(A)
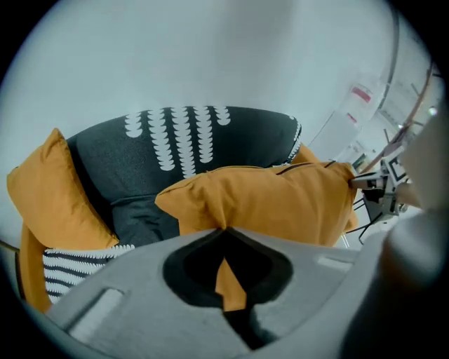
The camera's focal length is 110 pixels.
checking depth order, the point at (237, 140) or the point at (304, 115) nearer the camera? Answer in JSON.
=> {"value": "point at (237, 140)"}
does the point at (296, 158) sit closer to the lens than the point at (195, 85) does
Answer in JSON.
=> {"value": false}
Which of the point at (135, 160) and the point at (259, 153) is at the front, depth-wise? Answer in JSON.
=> {"value": "point at (135, 160)"}
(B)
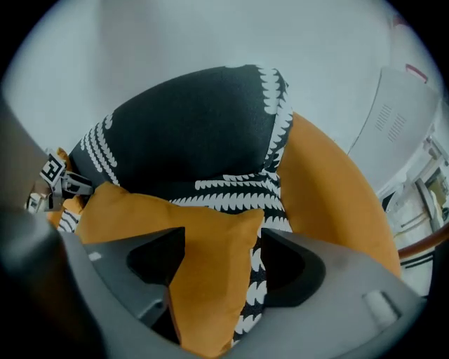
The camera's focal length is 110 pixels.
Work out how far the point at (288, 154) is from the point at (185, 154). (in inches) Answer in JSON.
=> {"value_in": 9.6}
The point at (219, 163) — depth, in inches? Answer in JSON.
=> {"value_in": 10.6}
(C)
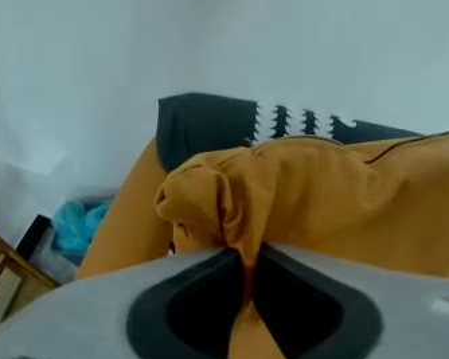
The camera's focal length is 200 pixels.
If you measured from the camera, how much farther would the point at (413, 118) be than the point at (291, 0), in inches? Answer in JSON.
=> {"value_in": 4.9}
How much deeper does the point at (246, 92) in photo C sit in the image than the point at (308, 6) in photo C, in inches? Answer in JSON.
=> {"value_in": 5.4}
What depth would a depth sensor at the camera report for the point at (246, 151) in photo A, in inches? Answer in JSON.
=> {"value_in": 16.3}
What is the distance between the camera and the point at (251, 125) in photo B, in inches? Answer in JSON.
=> {"value_in": 8.5}
